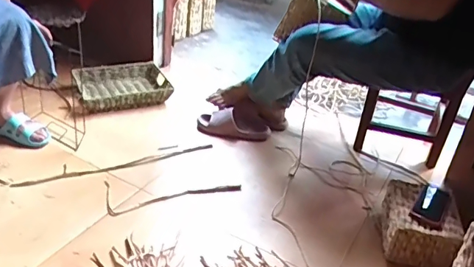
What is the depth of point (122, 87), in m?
1.791
